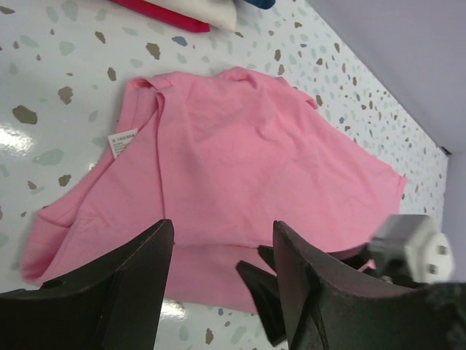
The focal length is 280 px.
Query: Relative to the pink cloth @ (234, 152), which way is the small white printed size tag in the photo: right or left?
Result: left
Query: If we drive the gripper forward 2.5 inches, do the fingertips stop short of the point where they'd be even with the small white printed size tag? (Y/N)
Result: Y.
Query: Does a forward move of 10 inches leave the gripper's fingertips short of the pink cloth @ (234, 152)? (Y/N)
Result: N.
